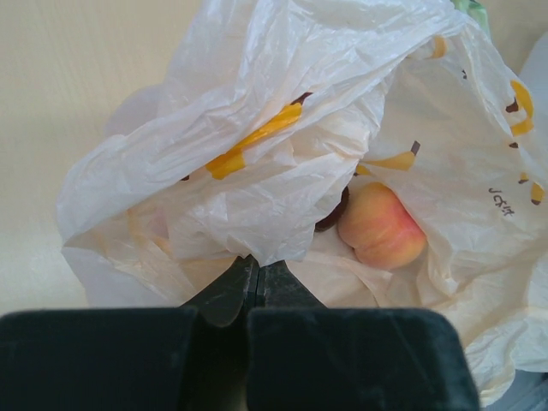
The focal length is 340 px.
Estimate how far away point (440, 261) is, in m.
0.280
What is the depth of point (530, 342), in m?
0.237
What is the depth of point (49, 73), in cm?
26.8
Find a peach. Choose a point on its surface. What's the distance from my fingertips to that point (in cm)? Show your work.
Where the fingertips would meet: pixel (263, 246), depth ≈ 14.9 cm
Peach: pixel (385, 237), depth ≈ 28.2 cm
Forward = object depth - fingertip depth = 28.2 - 14.9 = 13.3 cm
Right of the fingertips ≈ 9.8 cm
Down from the fingertips ≈ 0.7 cm
Distance = sqrt(forward^2 + right^2 + down^2) = sqrt(13.3^2 + 9.8^2 + 0.7^2) = 16.5 cm
